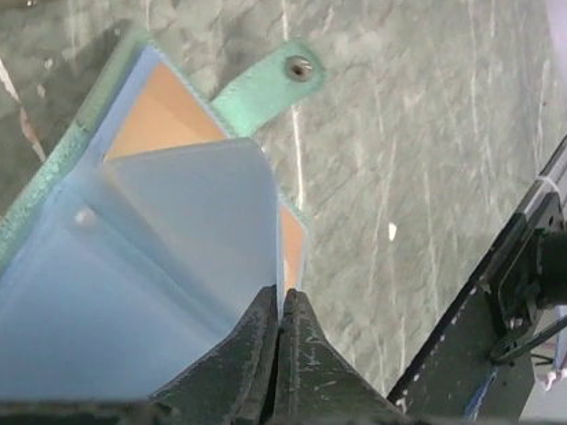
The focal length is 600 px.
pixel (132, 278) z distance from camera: 159mm
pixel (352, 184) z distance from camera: 299mm
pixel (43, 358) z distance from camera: 142mm
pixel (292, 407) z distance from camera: 76mm
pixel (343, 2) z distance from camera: 308mm
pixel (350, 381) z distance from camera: 86mm
